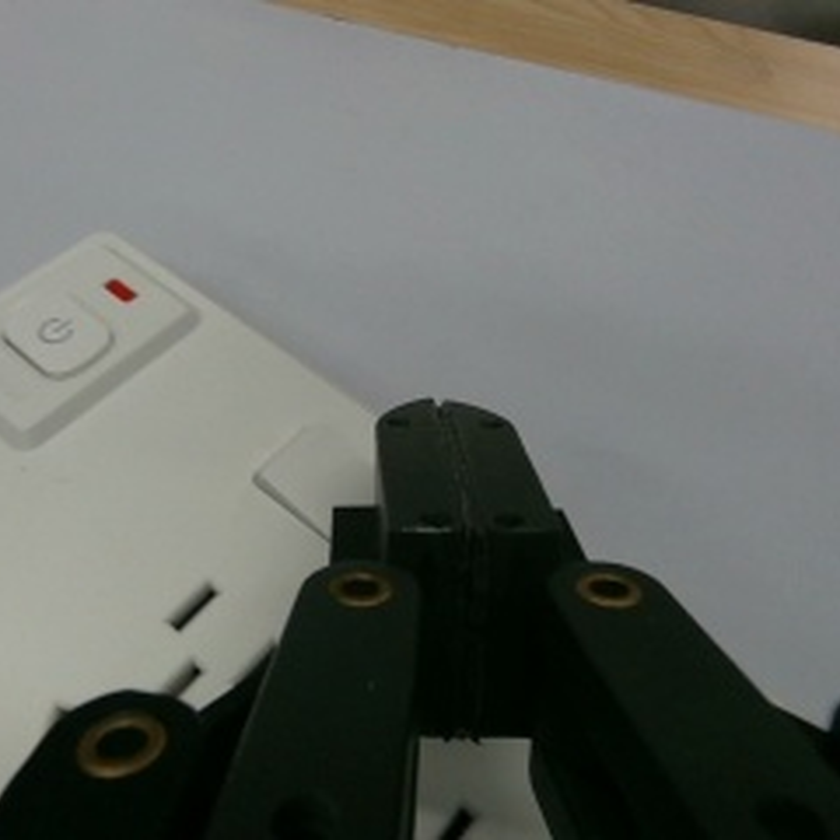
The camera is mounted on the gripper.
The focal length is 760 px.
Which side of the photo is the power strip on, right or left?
Left
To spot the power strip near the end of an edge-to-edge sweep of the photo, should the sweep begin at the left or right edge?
Right
